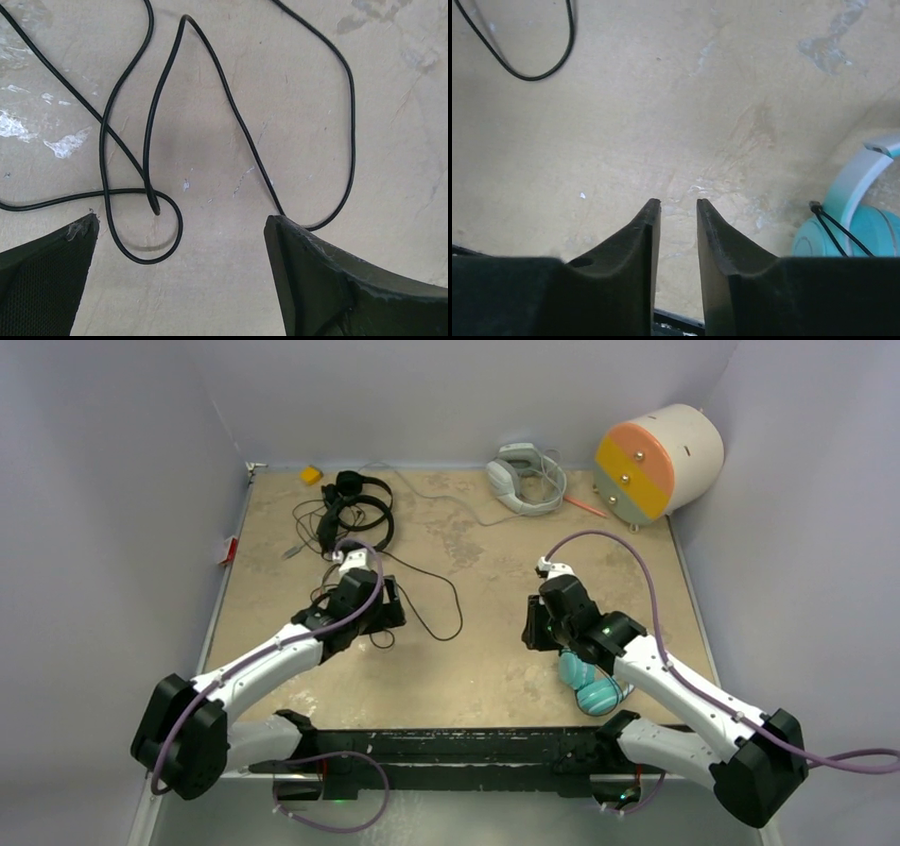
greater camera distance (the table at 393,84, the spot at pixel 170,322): the table at 393,84
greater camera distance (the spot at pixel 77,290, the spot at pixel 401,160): the spot at pixel 401,160
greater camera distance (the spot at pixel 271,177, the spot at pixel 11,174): the spot at pixel 271,177
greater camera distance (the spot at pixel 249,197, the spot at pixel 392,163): the spot at pixel 392,163
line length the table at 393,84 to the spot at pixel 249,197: 0.175 meters
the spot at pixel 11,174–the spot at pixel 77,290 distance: 0.109 meters
